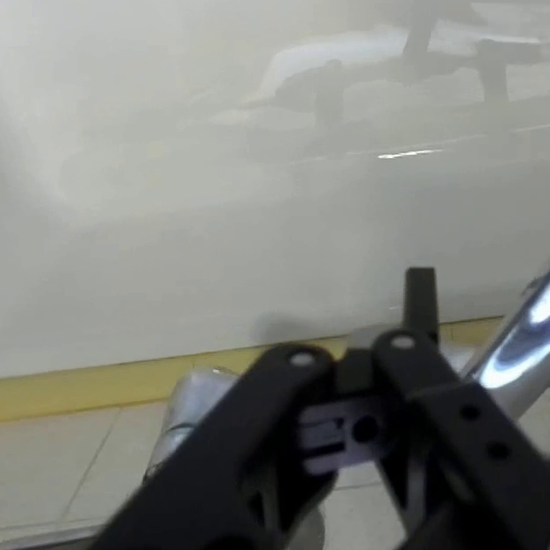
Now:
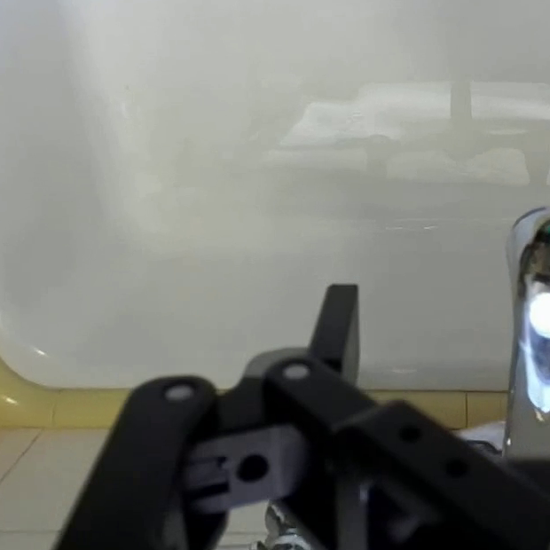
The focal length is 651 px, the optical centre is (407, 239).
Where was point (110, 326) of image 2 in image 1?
[31, 309]
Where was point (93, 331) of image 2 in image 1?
[12, 316]
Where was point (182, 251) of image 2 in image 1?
[108, 222]
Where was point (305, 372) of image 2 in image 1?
on the gripper
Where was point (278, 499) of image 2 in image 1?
on the gripper
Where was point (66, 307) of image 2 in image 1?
out of view
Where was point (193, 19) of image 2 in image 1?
out of view
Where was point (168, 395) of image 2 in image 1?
on the gripper
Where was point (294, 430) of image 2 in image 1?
on the gripper
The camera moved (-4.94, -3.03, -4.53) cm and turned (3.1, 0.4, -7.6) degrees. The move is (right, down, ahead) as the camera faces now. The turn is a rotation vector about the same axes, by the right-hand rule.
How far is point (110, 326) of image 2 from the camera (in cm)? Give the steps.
Same point in image 1: (31, 309)
Lens distortion: small
With the camera's turn undone = (31, 309) rotated by (-3.1, -0.4, 7.6) degrees = (15, 294)
Parallax in x = 15 − 110 = -95 px
Pixels from centre = 15 − 407 = -392 px
Depth = (focal length × move right − pixels from centre × move ahead) ÷ parallax = (651 × (-4.94) − (-392) × (-4.53)) ÷ (-95) = (-3215.94 − 1775.76) ÷ (-95) = -4991.7 ÷ (-95) = 52.5 cm
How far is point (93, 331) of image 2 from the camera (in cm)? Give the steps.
Same point in image 1: (12, 316)
Lens distortion: small
With the camera's turn undone = (12, 316) rotated by (-3.1, -0.4, 7.6) degrees = (-6, 298)
Parallax in x = -6 − 93 = -99 px
Pixels from centre = -6 − 407 = -413 px
Depth = (focal length × move right − pixels from centre × move ahead) ÷ parallax = (651 × (-4.94) − (-413) × (-4.53)) ÷ (-99) = (-3215.94 − 1870.89) ÷ (-99) = -5086.83 ÷ (-99) = 51.4 cm
